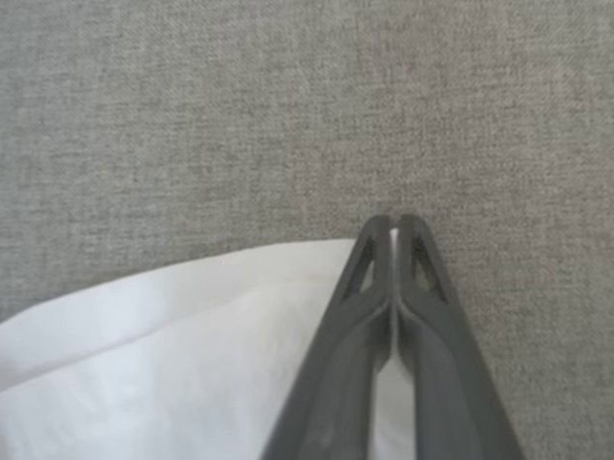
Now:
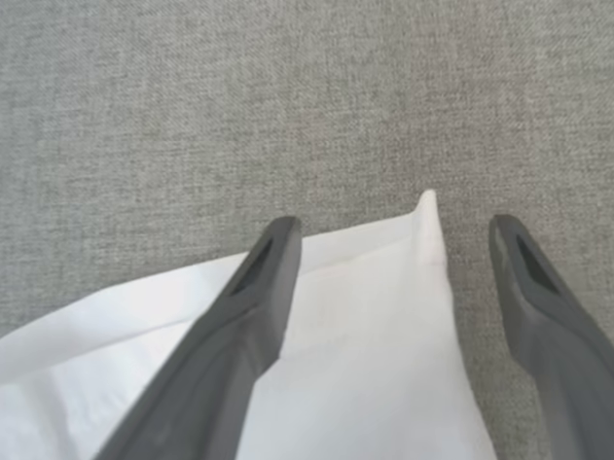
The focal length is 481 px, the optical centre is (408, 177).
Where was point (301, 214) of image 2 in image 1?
[328, 202]
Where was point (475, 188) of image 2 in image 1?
[526, 176]
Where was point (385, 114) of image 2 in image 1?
[424, 88]
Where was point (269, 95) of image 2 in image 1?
[288, 63]
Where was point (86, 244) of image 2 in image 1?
[73, 229]
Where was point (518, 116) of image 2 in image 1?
[576, 95]
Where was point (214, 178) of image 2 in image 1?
[224, 157]
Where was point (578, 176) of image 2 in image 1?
out of view
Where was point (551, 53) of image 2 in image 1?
out of view
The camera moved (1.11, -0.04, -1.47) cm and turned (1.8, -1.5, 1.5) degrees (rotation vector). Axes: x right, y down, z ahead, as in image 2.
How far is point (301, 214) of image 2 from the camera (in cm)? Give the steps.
Match in image 1: (328, 202)
Lens distortion: small
Corrected for the turn = (328, 202) rotated by (-1.8, 1.5, -1.5) degrees = (342, 219)
Disparity in x = 342 - 301 = 41 px
Pixels from centre = 342 - 408 = -66 px
Depth = (focal length * move right - pixels from centre * move ahead) / disparity = (481 * 1.11 - (-66) * (-1.47)) / 41 = (533.91 - 97.02) / 41 = 436.89 / 41 = 10.7 cm
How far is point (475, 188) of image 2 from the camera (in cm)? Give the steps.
Match in image 1: (526, 176)
Lens distortion: small
Corrected for the turn = (526, 176) rotated by (-1.8, 1.5, -1.5) degrees = (540, 188)
Disparity in x = 540 - 475 = 65 px
Pixels from centre = 540 - 408 = 132 px
Depth = (focal length * move right - pixels from centre * move ahead) / disparity = (481 * 1.11 - 132 * (-1.47)) / 65 = (533.91 - (-194.04)) / 65 = 727.95 / 65 = 11.2 cm
